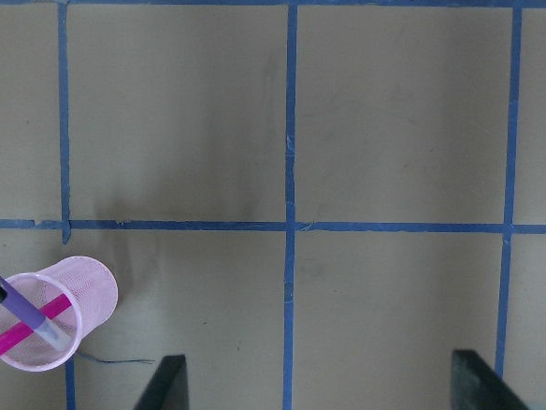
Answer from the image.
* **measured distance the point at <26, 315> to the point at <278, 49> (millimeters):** 347
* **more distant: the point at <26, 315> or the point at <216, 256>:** point at <216, 256>
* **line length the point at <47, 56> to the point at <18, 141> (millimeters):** 97
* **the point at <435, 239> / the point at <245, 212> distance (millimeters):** 210
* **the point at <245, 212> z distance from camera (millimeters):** 477
